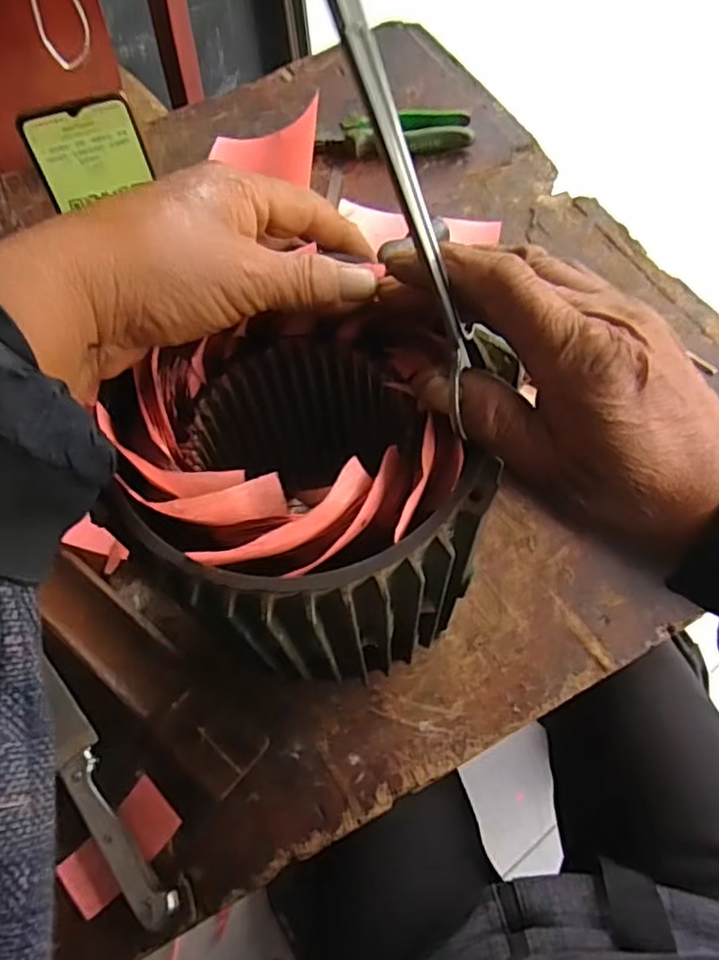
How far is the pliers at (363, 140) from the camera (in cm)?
67.1
